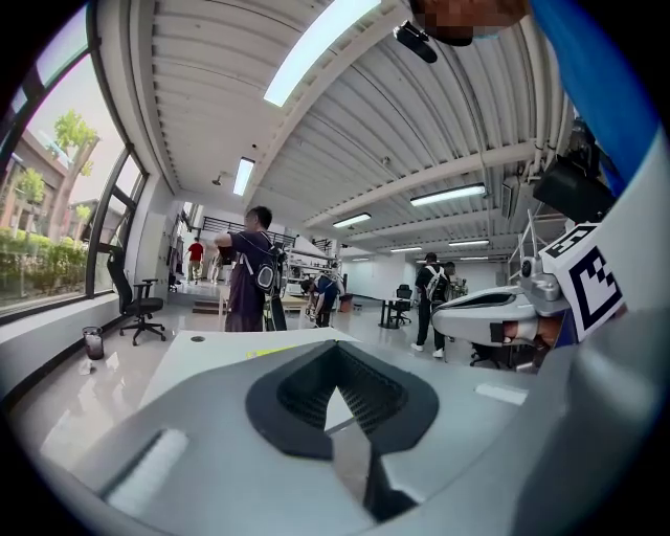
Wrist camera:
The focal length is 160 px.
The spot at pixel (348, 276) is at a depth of 640 centimetres.
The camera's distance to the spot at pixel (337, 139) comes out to 176 centimetres.
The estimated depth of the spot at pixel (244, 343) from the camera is 54 centimetres.
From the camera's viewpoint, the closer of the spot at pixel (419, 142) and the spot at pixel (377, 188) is the spot at pixel (419, 142).
